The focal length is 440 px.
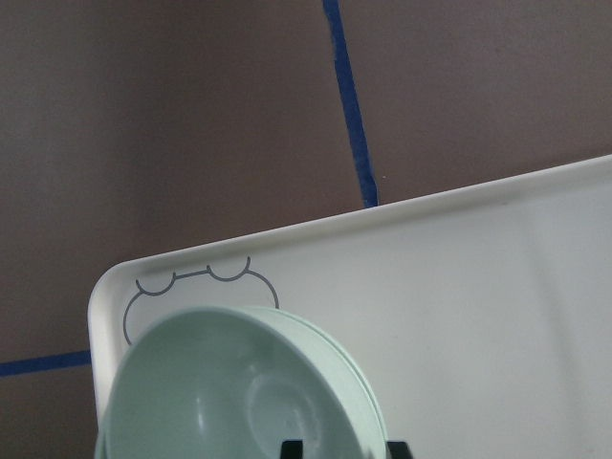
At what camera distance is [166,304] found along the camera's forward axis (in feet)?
0.972

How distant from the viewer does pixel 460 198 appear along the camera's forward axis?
0.833ft

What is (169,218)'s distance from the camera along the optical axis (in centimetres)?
30.6

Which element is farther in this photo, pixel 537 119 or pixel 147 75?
pixel 147 75

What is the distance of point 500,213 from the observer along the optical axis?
0.815 feet

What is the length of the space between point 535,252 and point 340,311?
113mm

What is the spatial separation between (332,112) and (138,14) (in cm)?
17.4

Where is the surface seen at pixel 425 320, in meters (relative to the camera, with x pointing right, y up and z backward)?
(0.067, -0.053, -0.253)

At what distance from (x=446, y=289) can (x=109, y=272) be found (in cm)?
21.9

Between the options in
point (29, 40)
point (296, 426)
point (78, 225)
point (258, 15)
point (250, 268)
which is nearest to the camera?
point (296, 426)

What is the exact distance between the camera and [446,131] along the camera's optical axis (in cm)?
26.3

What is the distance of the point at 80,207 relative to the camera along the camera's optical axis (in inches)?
12.86

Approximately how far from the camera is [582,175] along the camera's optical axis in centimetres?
23.9

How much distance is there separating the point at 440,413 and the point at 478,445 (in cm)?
2.5

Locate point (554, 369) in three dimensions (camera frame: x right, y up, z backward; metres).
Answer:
(0.131, -0.075, -0.233)

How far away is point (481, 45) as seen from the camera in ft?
0.864

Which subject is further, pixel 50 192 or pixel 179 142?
pixel 50 192

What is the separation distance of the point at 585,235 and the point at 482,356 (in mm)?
85

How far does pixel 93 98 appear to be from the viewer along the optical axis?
1.095ft

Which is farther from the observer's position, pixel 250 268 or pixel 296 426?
pixel 250 268

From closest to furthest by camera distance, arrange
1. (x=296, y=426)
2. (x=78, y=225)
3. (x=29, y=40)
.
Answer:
1. (x=296, y=426)
2. (x=78, y=225)
3. (x=29, y=40)

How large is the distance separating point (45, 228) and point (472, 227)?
0.303 metres

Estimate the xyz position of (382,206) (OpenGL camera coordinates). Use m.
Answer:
(0.045, 0.013, -0.268)
